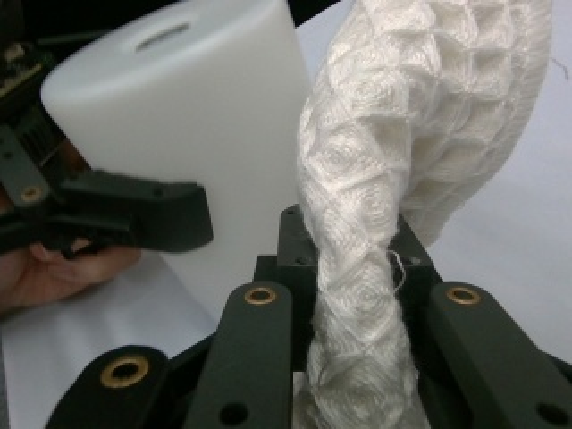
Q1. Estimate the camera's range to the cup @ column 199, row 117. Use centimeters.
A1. Roughly 12.5 cm.

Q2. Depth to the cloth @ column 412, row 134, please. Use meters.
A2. That's 0.082 m.

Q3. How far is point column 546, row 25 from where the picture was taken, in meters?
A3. 0.083 m, roughly.

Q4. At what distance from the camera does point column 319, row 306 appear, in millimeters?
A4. About 73 mm.

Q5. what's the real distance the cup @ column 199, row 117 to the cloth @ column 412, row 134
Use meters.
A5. I'd say 0.071 m.

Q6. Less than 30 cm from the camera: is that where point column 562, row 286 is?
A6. Yes.

